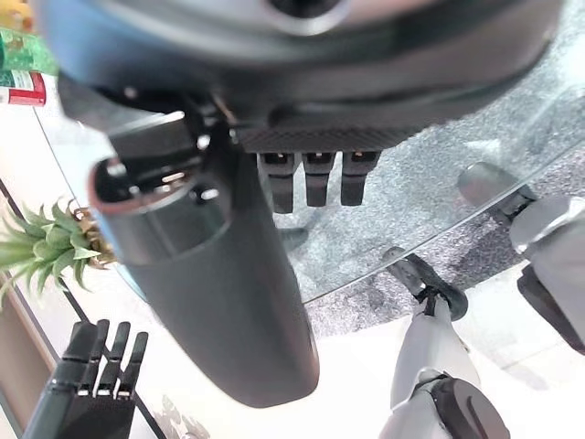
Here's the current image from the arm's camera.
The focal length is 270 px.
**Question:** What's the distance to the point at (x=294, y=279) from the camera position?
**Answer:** 0.084 m.

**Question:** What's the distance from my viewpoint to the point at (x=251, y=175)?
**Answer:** 0.065 m.

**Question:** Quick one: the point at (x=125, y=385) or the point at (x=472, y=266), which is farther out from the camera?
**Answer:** The point at (x=472, y=266).

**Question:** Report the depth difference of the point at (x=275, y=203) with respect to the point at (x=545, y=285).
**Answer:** -0.106 m.

